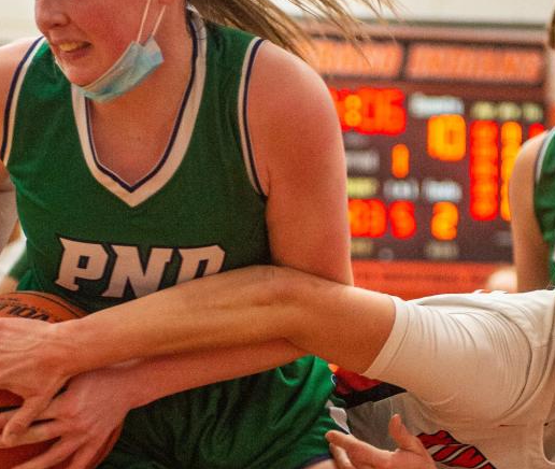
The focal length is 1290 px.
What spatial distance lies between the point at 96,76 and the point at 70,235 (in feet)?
1.01

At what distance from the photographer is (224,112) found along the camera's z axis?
233 cm

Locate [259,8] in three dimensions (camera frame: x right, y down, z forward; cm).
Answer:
(-4, -48, 272)

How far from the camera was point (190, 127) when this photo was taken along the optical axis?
2332mm

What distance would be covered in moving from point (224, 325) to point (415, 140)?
4.58 m

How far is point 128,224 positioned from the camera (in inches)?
92.6

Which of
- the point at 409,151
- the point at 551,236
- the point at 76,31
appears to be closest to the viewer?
the point at 76,31

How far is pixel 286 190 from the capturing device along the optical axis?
235 centimetres

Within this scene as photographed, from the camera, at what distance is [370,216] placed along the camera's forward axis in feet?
22.1

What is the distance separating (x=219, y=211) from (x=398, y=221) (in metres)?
4.46

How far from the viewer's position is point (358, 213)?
22.1ft

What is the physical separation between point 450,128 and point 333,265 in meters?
4.47

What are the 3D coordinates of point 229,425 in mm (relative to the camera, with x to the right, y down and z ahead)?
(-91, 363, 2453)

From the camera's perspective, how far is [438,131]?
6.78m

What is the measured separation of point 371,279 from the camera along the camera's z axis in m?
6.77

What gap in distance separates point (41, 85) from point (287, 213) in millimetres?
520

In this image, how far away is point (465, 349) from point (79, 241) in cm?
75

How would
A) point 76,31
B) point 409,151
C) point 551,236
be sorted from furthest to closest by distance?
1. point 409,151
2. point 551,236
3. point 76,31

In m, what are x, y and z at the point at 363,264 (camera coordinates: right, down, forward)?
(0.45, 0.16, 6.74)

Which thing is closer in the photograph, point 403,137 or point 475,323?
point 475,323

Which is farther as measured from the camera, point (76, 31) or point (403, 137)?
point (403, 137)

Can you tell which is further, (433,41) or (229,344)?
(433,41)

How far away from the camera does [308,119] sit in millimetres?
2313
